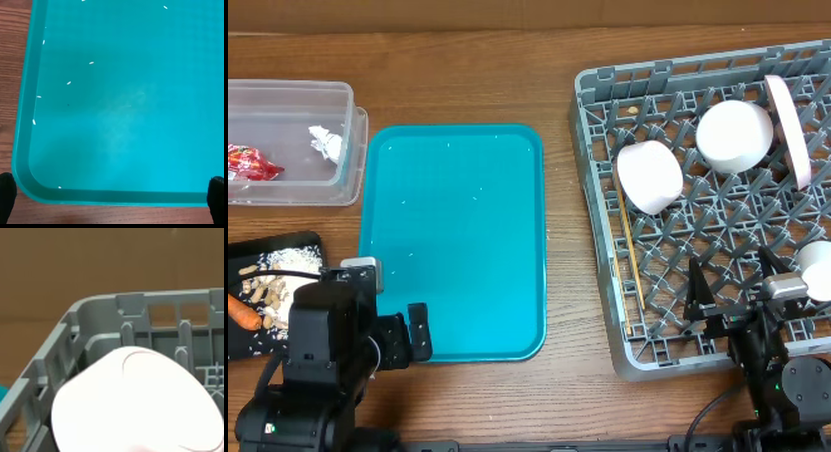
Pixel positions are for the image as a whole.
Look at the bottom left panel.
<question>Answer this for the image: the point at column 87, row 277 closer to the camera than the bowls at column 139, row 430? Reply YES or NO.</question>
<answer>NO</answer>
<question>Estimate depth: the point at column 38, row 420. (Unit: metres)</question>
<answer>Somewhere near 0.343 metres.</answer>
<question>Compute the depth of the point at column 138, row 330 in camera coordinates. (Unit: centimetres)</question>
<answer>The depth is 46.8 centimetres.</answer>
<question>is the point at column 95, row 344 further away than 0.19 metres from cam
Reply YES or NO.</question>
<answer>YES</answer>
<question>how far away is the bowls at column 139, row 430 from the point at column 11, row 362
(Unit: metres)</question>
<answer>Around 0.383 metres, point to point.</answer>
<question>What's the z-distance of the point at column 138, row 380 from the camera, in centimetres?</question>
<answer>27.5 centimetres, roughly.</answer>
